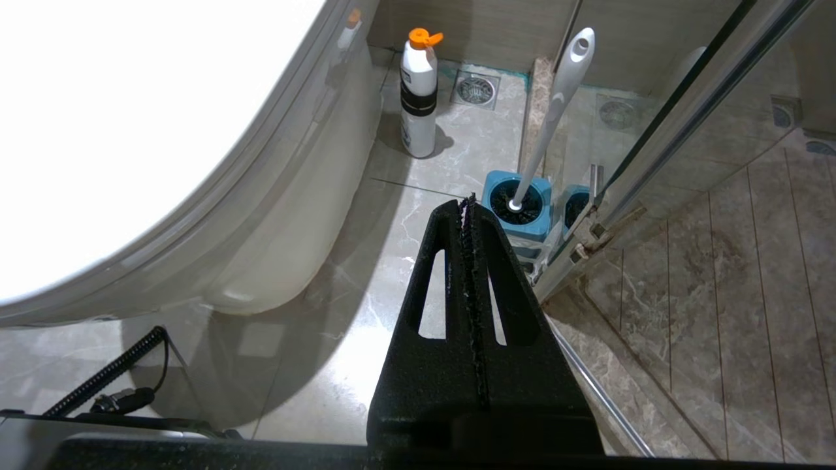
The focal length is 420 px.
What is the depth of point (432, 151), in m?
0.804
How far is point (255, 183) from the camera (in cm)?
36.4
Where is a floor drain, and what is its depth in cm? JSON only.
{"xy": [474, 89], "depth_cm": 87.2}
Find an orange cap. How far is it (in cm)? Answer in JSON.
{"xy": [422, 41], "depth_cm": 59.2}
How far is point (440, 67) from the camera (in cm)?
89.4
